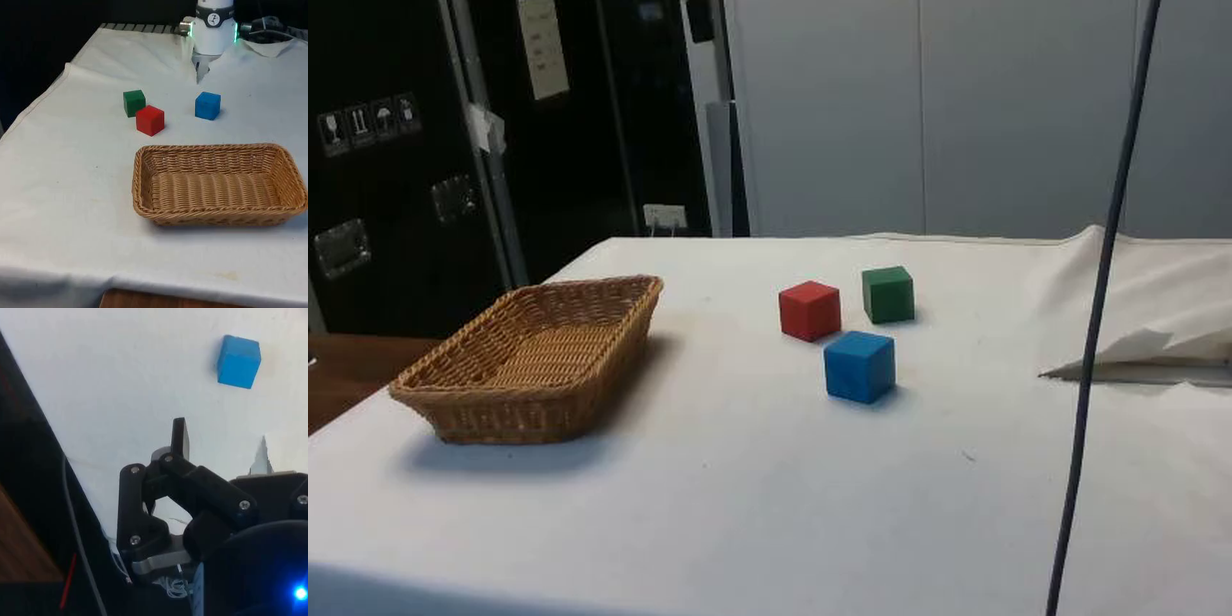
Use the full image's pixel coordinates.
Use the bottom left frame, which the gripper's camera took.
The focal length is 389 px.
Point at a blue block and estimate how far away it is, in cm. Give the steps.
Pixel: (239, 361)
Opposite edges: (233, 385), (244, 338)
Size in the image = sqrt((244 - 233)**2 + (385 - 338)**2) = 48 px
True size ~ 6.7 cm
Depth = focal length * true size / size in the image = 389 * 6.7 / 48 = 54.3 cm
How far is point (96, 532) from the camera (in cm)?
113.4
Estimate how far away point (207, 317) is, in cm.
53.7
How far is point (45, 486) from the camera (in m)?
1.091
